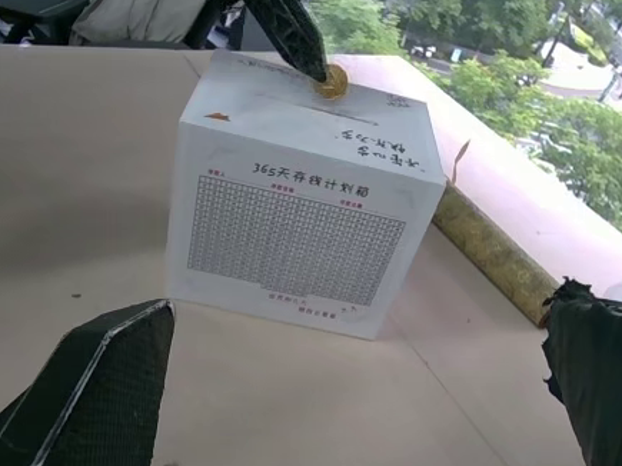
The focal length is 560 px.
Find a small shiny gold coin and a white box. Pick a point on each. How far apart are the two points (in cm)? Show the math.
Small shiny gold coin: pixel (332, 89), depth ≈ 44.5 cm
White box: pixel (306, 196), depth ≈ 39.3 cm
Gap in the image plane ≈ 9.4 cm
Depth gap = 44.5 − 39.3 = 5.2 cm
Straight-line distance = √(gap in the image plane² + depth gap²) = √(9.4² + 5.2²) = 10.7 cm
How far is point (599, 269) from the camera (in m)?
0.604
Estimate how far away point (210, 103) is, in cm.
39.1
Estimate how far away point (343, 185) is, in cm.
38.8
